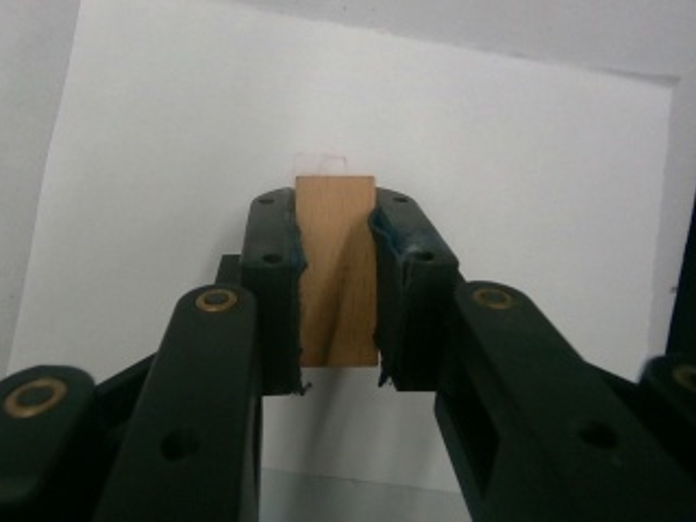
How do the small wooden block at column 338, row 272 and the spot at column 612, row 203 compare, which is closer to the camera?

small wooden block at column 338, row 272

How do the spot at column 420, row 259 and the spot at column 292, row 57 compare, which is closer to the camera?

spot at column 420, row 259

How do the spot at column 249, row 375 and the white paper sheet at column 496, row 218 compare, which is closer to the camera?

spot at column 249, row 375

